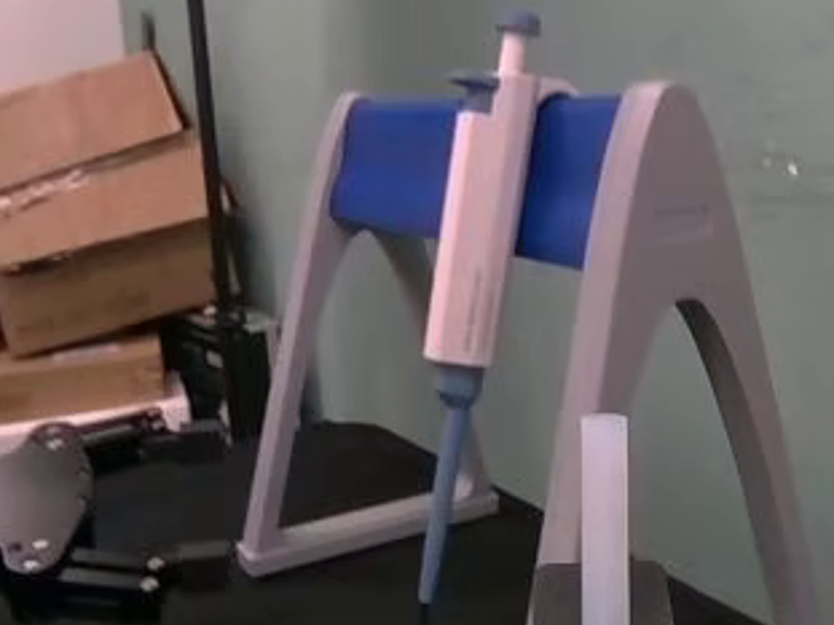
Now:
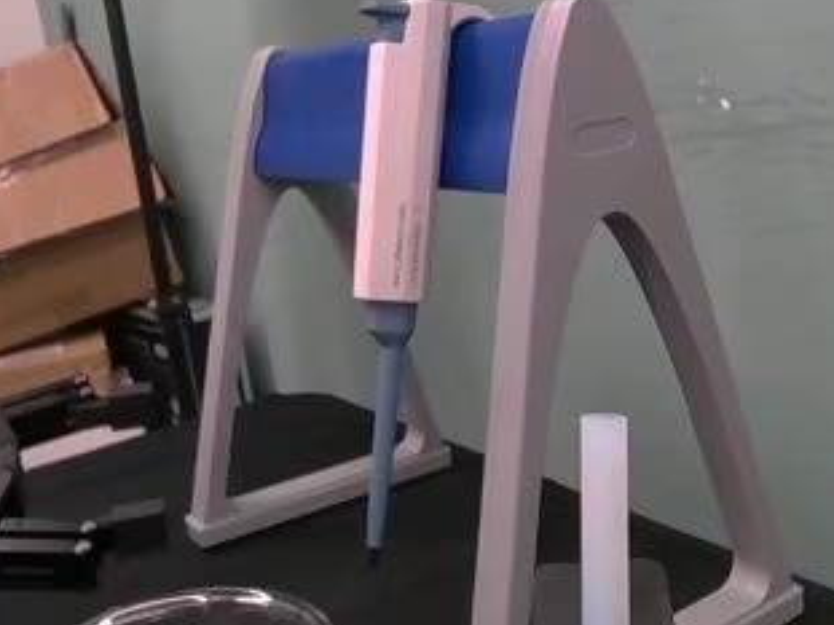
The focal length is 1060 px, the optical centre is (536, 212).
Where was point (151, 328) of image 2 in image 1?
[205, 336]
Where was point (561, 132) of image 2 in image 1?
[641, 218]
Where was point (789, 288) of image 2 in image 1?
out of view
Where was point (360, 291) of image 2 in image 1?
[431, 351]
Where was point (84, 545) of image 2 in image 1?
[151, 582]
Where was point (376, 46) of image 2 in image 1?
[463, 116]
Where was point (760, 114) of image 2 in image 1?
[828, 183]
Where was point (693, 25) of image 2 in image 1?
[766, 89]
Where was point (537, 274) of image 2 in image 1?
[608, 355]
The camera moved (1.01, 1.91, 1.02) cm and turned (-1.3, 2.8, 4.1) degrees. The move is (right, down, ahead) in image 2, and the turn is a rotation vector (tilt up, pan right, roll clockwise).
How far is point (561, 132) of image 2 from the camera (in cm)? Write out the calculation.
In image 1: (641, 218)
Lens distortion: small
Corrected for the turn = (641, 218) rotated by (1.3, -2.8, -4.1) degrees = (588, 188)
Disparity in y = 188 − 132 = 56 px
Pixels from centre = 188 − 212 = -24 px
Depth = (focal length × move down − pixels from centre × move ahead) ÷ disparity = (1060 × 1.91 − (-24) × 1.02) ÷ 56 = (2024.6 − (-24.48)) ÷ 56 = 2049.08 ÷ 56 = 36.6 cm
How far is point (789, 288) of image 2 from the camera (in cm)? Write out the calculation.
In image 1: out of view, so can't triangulate
Depth by eye ≈ 80.7 cm
